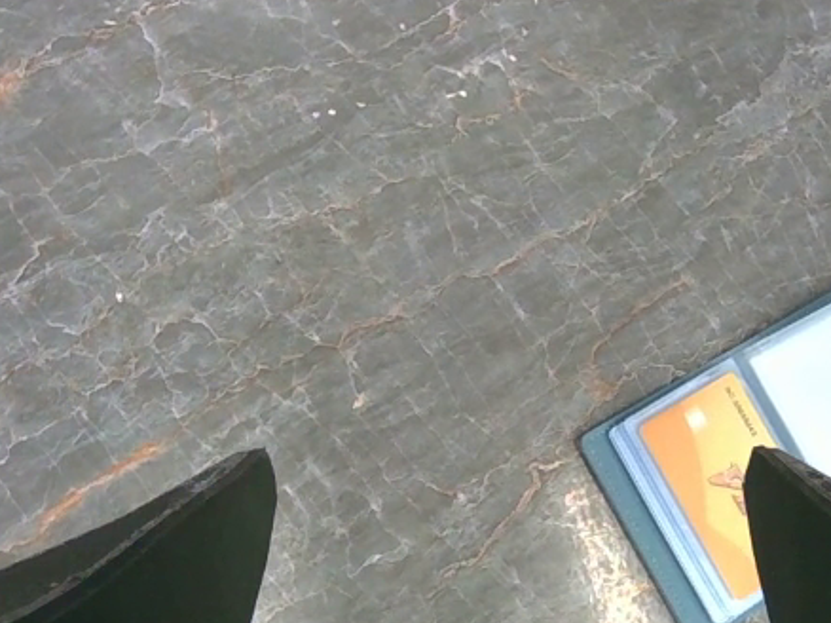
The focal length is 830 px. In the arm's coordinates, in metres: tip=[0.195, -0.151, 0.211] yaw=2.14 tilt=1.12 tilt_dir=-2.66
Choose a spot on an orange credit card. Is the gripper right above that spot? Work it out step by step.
Orange credit card: pixel (704, 432)
Spot straight below the gripper: (426, 525)
Error right in the image: about 0.119 m
Error up in the image: about 0.040 m
Image right, in the arm's axes = (cos(yaw), sin(yaw)) = (cos(2.14), sin(2.14)) = (-0.539, 0.842)
Image up, in the arm's axes = (-sin(yaw), cos(yaw)) = (-0.842, -0.539)
Move = error right * image right + error up * image up = 0.119 * (-0.539, 0.842) + 0.040 * (-0.842, -0.539) = (-0.098, 0.079) m
New position = tip + move = (0.195, -0.151) + (-0.098, 0.079) = (0.097, -0.072) m
Distance to move = sqrt((-0.098)^2 + 0.079^2) = 0.126 m
Lined up (within 0.02 m)? 0.126 >= 0.02, so no
